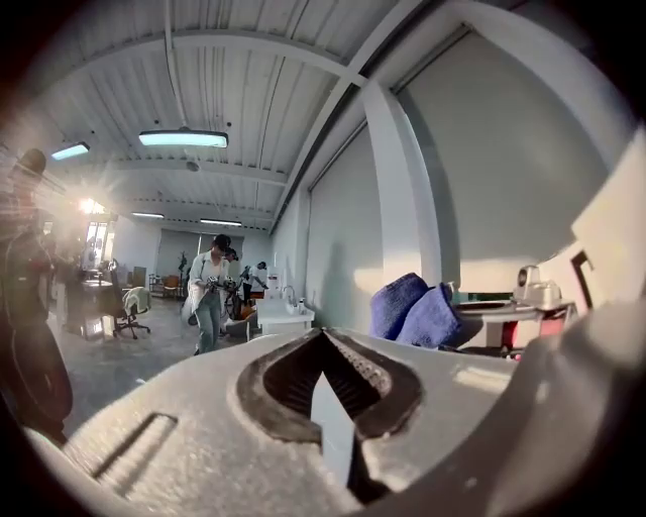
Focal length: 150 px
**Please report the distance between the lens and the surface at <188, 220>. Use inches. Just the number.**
134.7

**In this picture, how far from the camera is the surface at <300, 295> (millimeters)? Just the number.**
2152

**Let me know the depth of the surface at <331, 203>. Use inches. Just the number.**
66.9

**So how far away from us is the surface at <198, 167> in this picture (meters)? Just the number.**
1.566

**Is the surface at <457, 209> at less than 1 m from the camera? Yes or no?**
yes

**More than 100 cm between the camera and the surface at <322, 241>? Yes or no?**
yes

